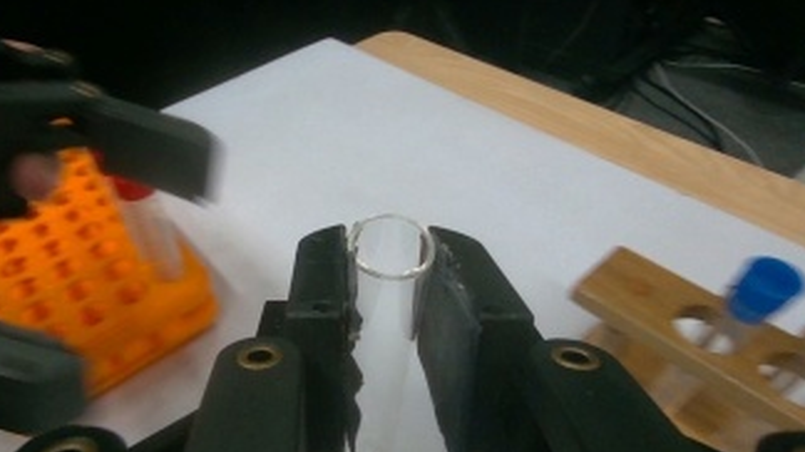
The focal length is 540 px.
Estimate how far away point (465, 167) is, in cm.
41.8
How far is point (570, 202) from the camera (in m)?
0.379
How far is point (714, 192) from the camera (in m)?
0.401
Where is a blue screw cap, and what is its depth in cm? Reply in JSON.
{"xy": [768, 284], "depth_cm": 16.6}
